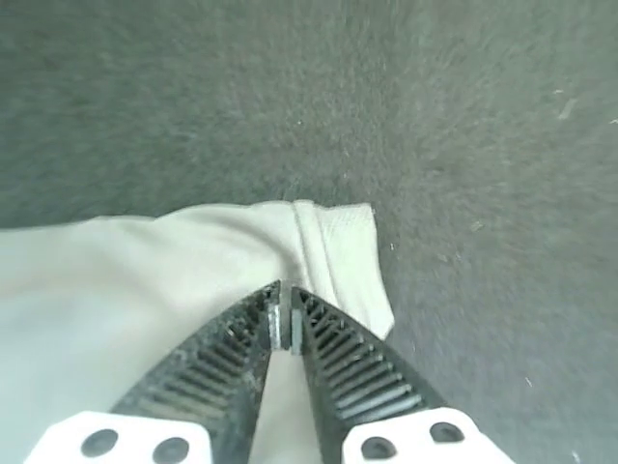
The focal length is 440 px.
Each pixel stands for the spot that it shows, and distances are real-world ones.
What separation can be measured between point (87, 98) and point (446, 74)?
124 millimetres

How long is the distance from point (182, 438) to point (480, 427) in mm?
145

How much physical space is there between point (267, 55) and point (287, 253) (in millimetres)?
68

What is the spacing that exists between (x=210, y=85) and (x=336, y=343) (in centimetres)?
9.8

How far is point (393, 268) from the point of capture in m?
0.164

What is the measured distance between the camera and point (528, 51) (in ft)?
0.492

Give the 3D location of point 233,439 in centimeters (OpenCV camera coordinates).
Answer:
(-1.3, 4.0, 8.3)

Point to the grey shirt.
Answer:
(146, 280)

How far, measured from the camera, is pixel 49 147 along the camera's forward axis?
0.154m

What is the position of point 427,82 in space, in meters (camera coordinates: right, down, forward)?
(0.042, -0.049, 0.152)

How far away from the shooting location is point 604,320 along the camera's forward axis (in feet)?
0.551

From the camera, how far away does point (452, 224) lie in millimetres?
161

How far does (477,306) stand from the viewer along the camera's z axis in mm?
167

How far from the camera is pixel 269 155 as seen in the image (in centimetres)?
15.6

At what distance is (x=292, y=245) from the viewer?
14.9cm
